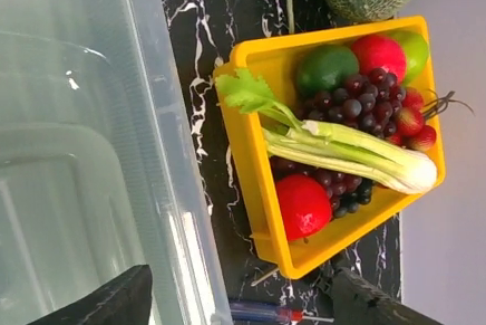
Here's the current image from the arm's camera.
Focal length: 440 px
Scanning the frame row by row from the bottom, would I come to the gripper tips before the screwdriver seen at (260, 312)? No.
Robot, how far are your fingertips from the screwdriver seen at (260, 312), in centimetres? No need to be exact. My estimate: 37 centimetres.
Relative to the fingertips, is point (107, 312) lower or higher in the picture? In the picture, point (107, 312) appears lower than the fingertips.
